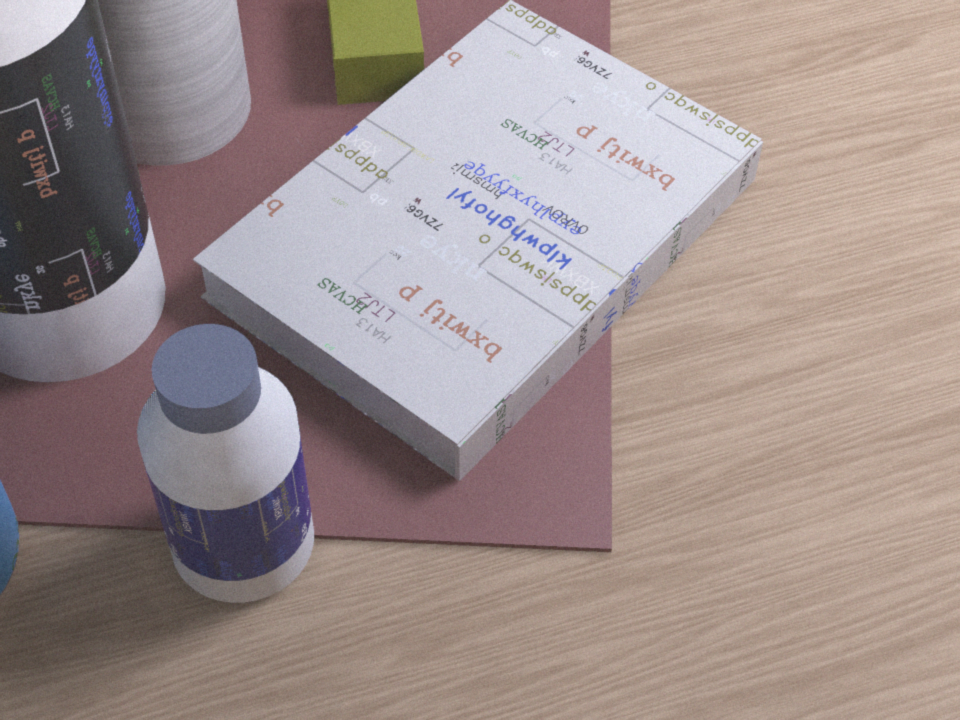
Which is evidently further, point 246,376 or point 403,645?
point 403,645

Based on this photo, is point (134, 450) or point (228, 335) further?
point (134, 450)

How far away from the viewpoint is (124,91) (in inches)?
23.59

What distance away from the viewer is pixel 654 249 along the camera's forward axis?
57.9 centimetres

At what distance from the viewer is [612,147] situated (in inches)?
23.96

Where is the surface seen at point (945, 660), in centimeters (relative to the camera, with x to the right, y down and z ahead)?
(15.1, 9.8, 50.9)

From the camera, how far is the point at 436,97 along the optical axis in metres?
0.62

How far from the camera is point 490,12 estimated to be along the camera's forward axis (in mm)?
688

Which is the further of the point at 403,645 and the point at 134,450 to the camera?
the point at 134,450

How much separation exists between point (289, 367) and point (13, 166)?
134mm

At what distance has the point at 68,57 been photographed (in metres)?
0.47

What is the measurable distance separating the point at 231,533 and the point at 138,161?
0.21 meters

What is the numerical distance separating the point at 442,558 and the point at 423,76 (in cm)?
20.8

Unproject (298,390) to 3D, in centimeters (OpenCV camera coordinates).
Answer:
(-6.6, 1.1, 56.6)

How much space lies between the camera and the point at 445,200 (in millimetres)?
591

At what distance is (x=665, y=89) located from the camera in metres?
0.63

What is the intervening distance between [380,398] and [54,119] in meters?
0.15
